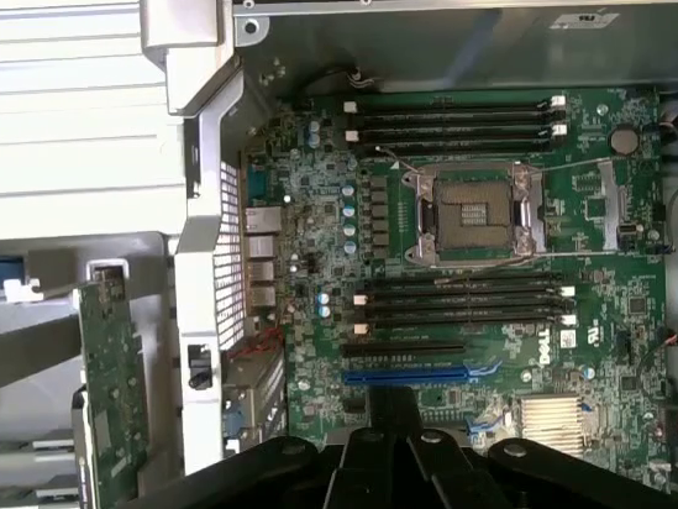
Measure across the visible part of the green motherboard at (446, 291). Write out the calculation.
True size: about 28.7 cm
Edges: (275, 294), (664, 288)
Apparent size = sqrt((664 - 275)^2 + (294 - 288)^2) = 389 px
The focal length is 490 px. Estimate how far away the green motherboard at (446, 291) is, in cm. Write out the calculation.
Distance from the camera = focal length * true size / apparent size = 490 * 28.7 / 389 = 36.2 cm
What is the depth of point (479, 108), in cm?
35.1
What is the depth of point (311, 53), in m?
0.273
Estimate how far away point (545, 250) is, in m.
0.346
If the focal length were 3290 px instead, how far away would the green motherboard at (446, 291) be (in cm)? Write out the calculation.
Distance from the camera = focal length * true size / apparent size = 3290 * 28.7 / 389 = 242.7 cm
